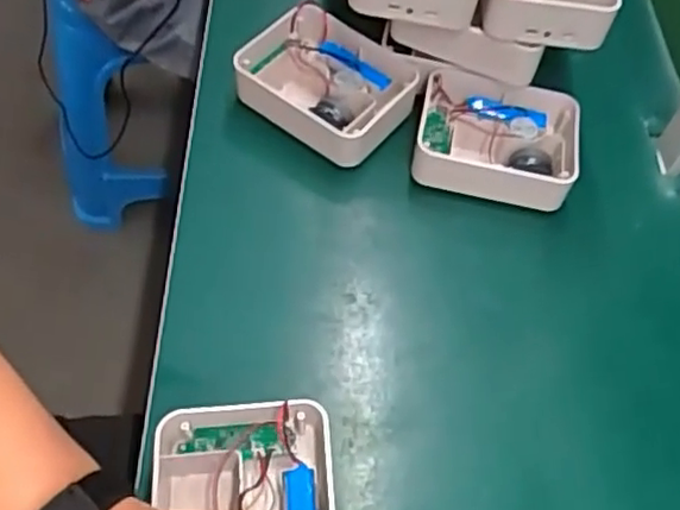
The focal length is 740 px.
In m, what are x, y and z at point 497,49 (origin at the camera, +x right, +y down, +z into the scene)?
(0.126, -0.163, 0.579)

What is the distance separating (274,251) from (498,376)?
0.20 meters

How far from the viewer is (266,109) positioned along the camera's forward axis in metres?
0.60

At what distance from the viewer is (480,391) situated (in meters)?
0.51

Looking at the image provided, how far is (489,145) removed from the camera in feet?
1.93

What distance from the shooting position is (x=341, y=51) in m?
0.63

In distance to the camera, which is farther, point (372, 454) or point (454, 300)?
point (454, 300)

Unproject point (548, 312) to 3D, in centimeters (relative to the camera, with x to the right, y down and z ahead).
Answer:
(15.8, 4.3, 54.5)

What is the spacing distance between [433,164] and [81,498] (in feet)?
1.13

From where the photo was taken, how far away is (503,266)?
55.9cm

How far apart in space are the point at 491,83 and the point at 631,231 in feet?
0.55

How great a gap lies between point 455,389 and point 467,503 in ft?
0.25

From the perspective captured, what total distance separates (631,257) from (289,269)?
0.895 feet

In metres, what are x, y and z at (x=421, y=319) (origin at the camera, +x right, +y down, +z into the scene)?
(0.061, 0.047, 0.536)

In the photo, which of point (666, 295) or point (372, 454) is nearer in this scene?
point (372, 454)

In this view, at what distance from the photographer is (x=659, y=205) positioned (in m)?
0.60

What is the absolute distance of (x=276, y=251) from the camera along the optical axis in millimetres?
594

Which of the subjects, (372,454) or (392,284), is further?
(392,284)

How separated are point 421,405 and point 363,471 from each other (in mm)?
60

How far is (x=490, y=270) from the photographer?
557 mm

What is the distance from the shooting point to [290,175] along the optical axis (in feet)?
2.02
